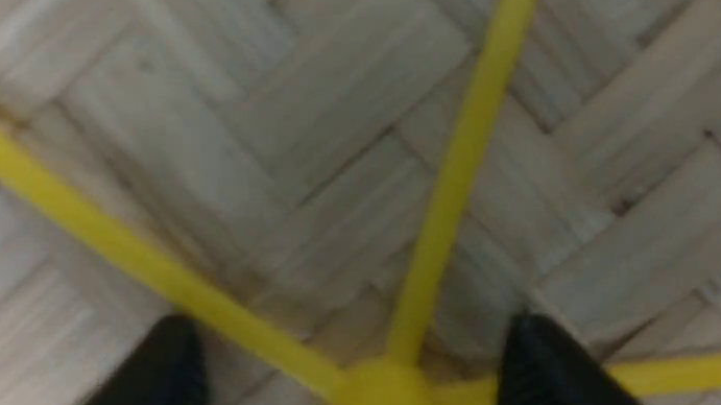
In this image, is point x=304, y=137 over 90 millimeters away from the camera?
Yes
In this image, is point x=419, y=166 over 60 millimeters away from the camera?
Yes
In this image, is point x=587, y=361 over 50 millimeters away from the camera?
Yes
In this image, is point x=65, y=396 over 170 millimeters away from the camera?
No
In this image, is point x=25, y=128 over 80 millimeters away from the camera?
Yes
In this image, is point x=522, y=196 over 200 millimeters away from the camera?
No
